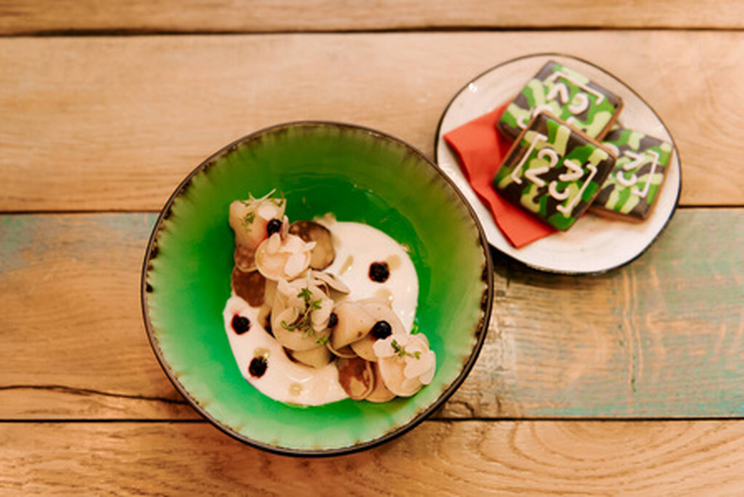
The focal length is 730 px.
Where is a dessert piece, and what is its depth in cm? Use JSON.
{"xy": [554, 171], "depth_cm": 50.6}
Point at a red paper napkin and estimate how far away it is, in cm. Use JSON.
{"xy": [483, 173], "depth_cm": 52.2}
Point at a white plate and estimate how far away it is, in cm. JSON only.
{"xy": [590, 229], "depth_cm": 51.1}
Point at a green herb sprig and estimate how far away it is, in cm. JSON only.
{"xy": [307, 317], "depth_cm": 42.1}
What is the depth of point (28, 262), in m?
0.51
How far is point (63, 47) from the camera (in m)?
0.56
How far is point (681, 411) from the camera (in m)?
0.49
